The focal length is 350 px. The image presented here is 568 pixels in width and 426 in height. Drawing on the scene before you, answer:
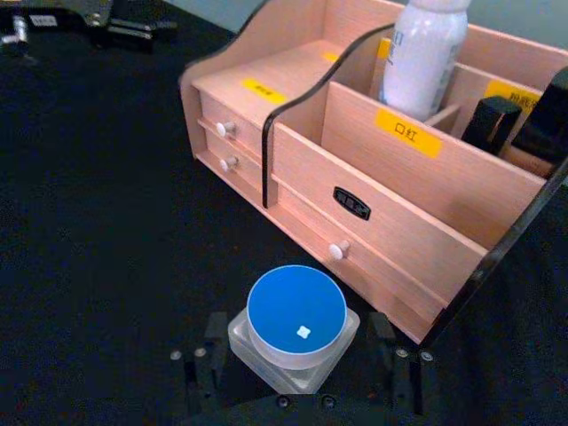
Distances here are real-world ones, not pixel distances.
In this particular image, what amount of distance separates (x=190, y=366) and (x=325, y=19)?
37.4cm

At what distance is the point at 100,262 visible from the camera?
273mm

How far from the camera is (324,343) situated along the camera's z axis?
0.576ft

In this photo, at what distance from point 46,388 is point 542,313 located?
13.12 inches

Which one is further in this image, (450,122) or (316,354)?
(450,122)

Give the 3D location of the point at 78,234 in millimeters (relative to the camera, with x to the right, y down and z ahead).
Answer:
(-171, 18, 292)

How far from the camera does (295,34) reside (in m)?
0.36

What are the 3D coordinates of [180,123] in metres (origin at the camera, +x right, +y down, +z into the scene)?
(-0.120, -0.107, 0.415)

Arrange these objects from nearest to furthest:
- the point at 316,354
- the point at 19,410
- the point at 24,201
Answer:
the point at 316,354
the point at 19,410
the point at 24,201

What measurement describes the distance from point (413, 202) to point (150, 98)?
0.36 meters

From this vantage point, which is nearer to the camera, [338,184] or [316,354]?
[316,354]

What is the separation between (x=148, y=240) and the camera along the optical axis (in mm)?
290

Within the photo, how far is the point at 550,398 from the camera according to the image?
209 millimetres

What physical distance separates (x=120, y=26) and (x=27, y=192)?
0.576ft

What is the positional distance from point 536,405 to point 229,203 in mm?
261

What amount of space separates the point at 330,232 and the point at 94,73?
44.2cm

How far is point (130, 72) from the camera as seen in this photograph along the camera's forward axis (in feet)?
1.67

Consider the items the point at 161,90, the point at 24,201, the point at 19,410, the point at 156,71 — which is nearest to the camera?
the point at 19,410

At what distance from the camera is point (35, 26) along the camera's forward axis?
304mm

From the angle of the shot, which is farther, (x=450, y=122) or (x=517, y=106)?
(x=450, y=122)

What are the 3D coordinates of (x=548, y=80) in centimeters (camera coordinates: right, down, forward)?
(19.7, -9.8, 25.5)

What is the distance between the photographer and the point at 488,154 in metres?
0.21

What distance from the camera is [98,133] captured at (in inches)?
15.63
